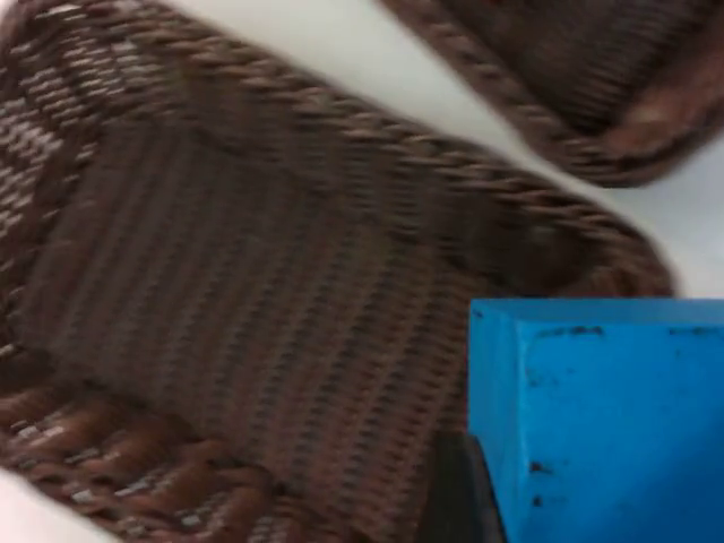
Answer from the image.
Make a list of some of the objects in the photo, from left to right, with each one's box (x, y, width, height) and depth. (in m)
brown wicker basket: [0, 0, 671, 543]; 0.312 m
brown wicker basket: [381, 0, 343, 187]; 0.310 m

